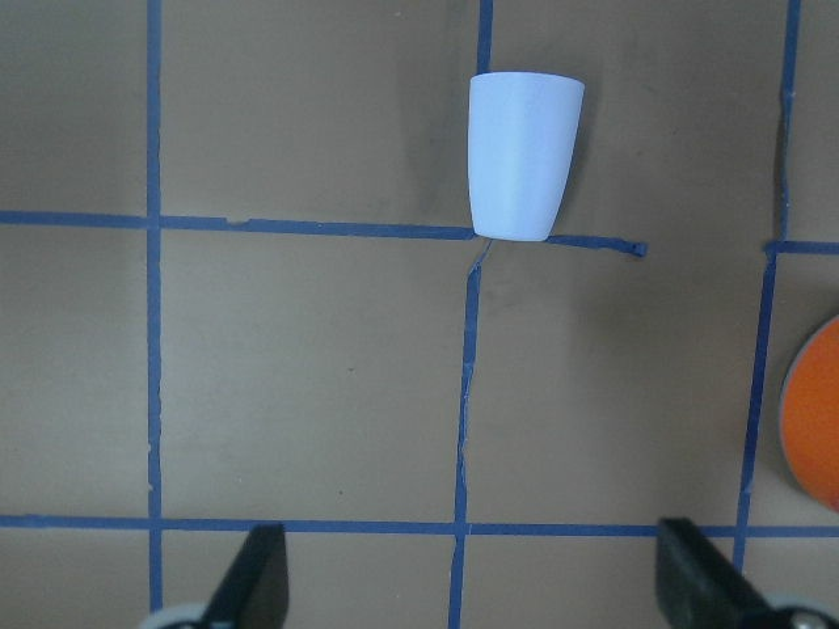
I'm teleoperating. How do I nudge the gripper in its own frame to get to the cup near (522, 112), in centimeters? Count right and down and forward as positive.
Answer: [5.0, -16.4, 24.7]
